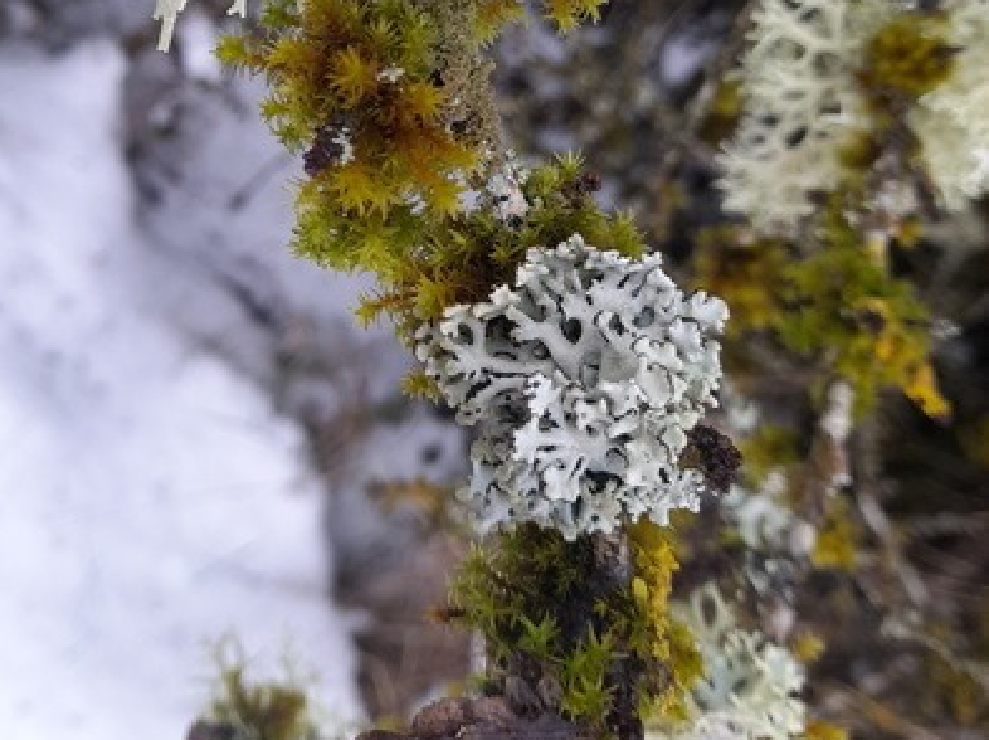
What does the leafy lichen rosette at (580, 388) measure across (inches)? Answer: I'd put it at 1.1 inches.
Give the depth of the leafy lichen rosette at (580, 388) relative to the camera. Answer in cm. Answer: Somewhere near 16.9 centimetres.
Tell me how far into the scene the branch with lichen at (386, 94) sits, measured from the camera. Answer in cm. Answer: About 16.6 centimetres from the camera.
